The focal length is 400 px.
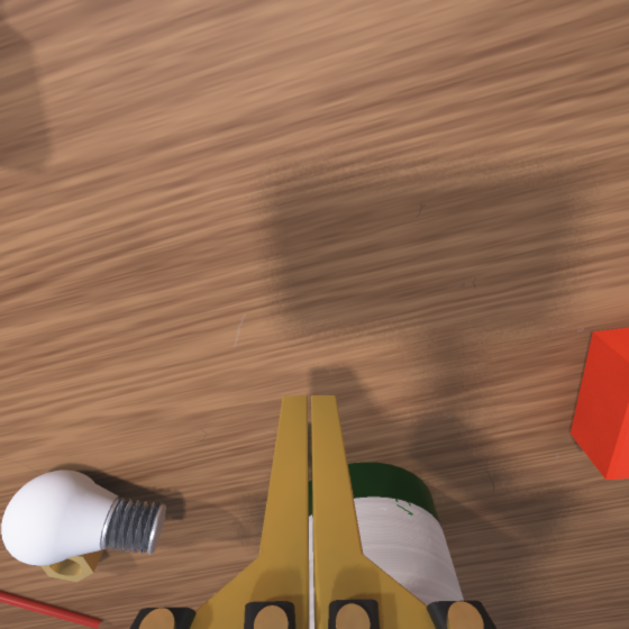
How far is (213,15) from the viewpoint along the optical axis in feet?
0.281

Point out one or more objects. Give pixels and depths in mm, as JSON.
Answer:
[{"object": "bulb", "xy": [75, 520], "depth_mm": 132}]

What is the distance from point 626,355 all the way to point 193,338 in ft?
0.407

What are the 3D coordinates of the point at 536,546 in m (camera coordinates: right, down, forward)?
(0.098, 0.102, 0.177)

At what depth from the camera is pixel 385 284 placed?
116mm

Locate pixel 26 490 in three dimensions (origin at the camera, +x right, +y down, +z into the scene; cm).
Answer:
(-9.6, 5.8, 13.4)

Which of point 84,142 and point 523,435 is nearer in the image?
point 84,142

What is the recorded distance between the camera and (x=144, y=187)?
102 millimetres

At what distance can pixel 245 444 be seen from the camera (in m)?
0.146

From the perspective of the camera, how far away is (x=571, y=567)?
7.31 inches

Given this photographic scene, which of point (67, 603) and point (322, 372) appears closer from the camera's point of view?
point (322, 372)

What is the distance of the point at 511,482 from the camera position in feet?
0.516

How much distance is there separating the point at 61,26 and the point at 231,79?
3.7 cm

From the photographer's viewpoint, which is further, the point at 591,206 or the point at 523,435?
the point at 523,435

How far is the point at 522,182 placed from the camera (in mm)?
103

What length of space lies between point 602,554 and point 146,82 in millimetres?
248

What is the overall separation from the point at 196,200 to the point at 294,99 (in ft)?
0.114

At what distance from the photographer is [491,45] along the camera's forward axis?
0.291 ft
